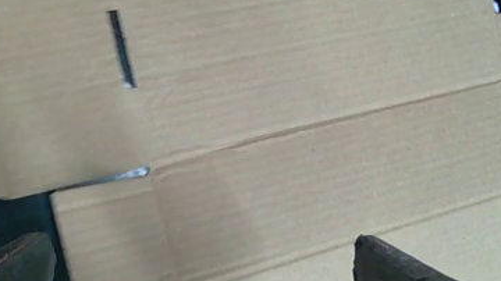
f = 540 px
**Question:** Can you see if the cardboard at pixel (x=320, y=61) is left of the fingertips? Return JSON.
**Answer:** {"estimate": false}

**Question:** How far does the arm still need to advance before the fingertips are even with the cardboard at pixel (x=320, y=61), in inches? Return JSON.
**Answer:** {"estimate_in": 4.0}

